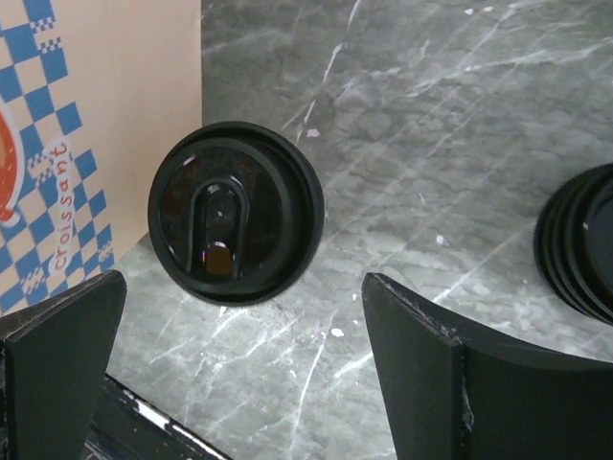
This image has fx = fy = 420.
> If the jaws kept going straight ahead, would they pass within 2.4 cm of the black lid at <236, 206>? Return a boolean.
true
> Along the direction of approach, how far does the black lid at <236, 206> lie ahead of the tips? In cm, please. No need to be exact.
5 cm
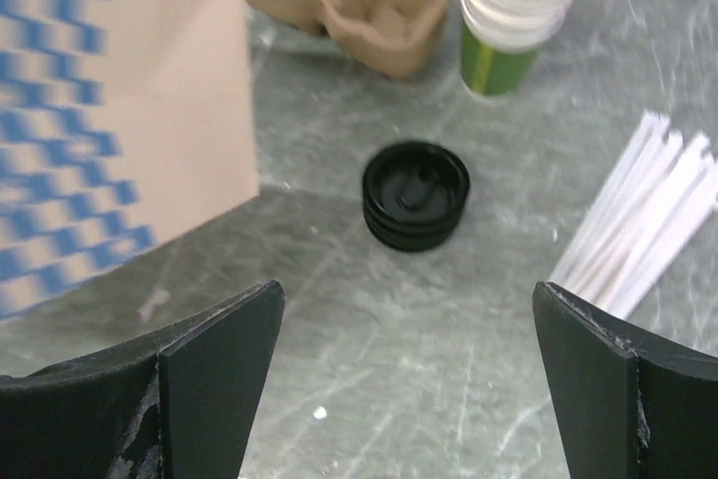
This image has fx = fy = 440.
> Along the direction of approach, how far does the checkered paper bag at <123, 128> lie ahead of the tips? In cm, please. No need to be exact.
9 cm
